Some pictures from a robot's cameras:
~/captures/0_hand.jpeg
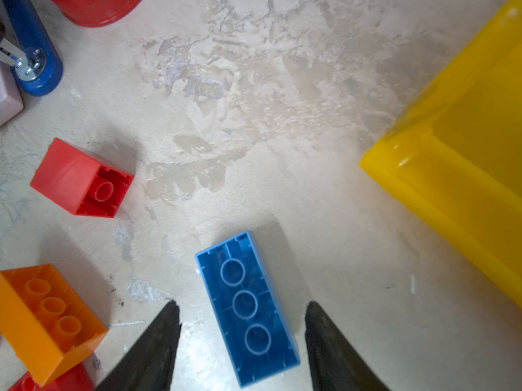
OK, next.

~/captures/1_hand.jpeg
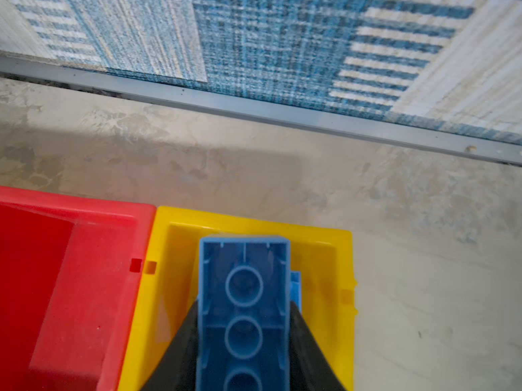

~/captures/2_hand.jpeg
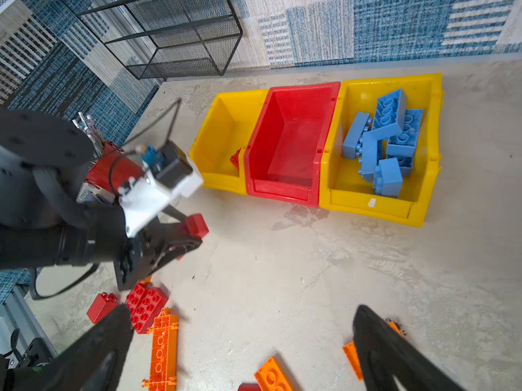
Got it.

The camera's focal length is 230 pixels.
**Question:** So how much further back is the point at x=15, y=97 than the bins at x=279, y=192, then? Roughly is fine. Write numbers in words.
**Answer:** five inches

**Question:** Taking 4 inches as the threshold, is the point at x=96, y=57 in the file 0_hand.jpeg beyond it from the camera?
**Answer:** yes

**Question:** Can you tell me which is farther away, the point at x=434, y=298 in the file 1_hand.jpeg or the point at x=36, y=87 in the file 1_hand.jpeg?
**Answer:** the point at x=36, y=87 in the file 1_hand.jpeg

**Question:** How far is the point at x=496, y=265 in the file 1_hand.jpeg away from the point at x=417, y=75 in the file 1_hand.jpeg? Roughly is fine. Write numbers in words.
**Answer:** seven inches

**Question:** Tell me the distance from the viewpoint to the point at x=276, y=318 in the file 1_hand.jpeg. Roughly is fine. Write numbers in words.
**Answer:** three inches

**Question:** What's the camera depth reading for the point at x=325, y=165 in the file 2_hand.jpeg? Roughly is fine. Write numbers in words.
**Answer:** twelve inches

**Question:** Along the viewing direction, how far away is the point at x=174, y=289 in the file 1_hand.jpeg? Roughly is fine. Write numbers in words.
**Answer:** six inches

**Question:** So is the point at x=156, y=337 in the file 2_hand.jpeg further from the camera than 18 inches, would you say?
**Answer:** no

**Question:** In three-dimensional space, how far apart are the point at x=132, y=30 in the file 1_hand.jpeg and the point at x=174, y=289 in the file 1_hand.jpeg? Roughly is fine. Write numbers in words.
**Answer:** nine inches

